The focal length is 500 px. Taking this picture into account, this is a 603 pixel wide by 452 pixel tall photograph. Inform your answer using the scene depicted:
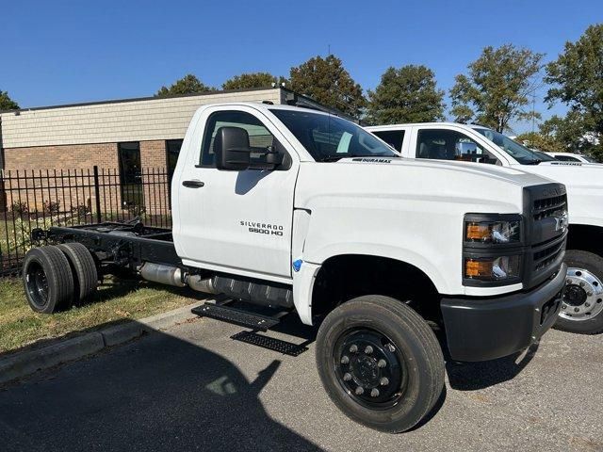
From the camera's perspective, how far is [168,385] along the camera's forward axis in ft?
13.5

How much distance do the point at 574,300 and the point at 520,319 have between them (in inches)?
103

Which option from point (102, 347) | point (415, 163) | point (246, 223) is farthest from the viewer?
point (102, 347)

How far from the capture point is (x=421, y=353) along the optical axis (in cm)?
309

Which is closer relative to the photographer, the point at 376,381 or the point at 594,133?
the point at 376,381

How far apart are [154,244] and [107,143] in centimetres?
1590

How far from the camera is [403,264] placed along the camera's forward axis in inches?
133

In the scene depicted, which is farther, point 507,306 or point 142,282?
point 142,282

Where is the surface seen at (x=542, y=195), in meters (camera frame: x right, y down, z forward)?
(1.54, -0.20, 3.23)

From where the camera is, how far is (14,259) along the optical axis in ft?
29.7

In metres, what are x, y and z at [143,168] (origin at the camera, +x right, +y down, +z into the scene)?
(-5.89, -2.16, 18.84)

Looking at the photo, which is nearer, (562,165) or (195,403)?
(195,403)

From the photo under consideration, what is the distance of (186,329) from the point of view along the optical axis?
219 inches

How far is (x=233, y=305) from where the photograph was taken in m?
5.93

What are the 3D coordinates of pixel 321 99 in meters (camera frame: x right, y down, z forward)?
(1.96, -12.26, 48.84)

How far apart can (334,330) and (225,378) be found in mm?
1284

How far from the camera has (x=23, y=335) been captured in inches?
196

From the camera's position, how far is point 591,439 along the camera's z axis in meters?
3.26

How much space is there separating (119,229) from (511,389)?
530cm

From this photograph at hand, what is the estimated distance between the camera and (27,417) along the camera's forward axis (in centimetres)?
359

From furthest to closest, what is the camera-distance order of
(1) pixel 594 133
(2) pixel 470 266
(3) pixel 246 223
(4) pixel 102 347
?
(1) pixel 594 133
(4) pixel 102 347
(3) pixel 246 223
(2) pixel 470 266

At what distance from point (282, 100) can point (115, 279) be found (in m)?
9.22

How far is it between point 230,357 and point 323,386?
51.9 inches
